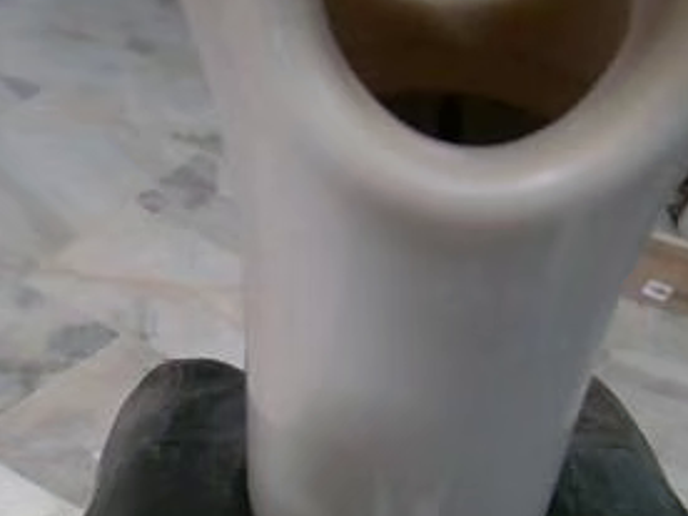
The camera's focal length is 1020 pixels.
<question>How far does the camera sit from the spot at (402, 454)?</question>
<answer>0.06 meters.</answer>
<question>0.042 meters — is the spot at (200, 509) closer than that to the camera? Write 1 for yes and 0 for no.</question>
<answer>0</answer>
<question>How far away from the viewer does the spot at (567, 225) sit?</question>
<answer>0.06 meters.</answer>
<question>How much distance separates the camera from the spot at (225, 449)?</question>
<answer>0.07 meters.</answer>
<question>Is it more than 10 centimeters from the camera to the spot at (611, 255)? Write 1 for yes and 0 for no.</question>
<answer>0</answer>
